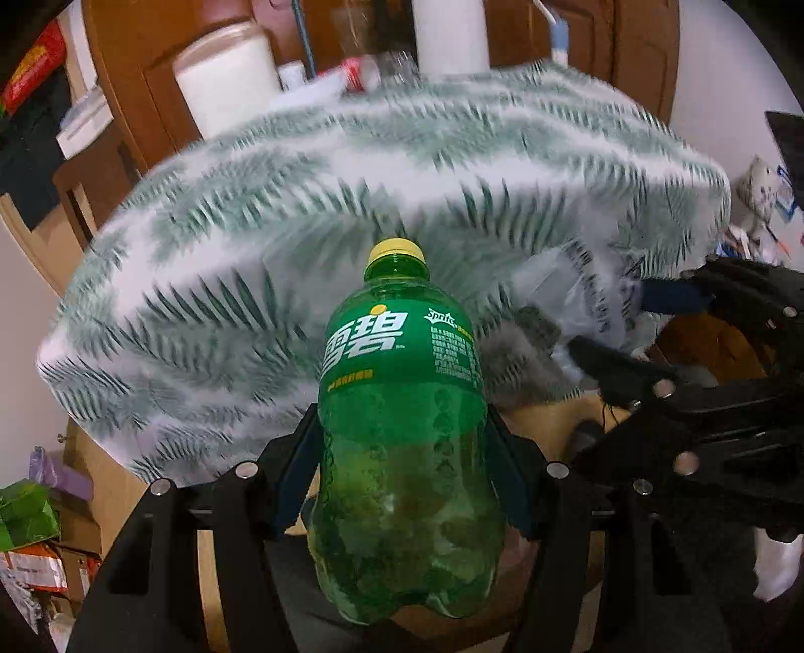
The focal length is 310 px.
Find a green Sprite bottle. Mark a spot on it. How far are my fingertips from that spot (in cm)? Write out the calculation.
Where the fingertips would meet: pixel (397, 414), depth ~ 13.1 cm
Green Sprite bottle: pixel (406, 522), depth ~ 6.9 cm
Ahead = object depth - fingertip depth = 6.9 - 13.1 = -6.2 cm
Right of the fingertips ~ 0.2 cm
Down from the fingertips ~ 1.4 cm
Total distance = sqrt(ahead**2 + right**2 + down**2) = sqrt((-6.2)**2 + 0.2**2 + 1.4**2) = 6.4 cm
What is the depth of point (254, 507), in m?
0.064
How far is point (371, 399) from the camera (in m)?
0.083
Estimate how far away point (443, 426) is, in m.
0.083
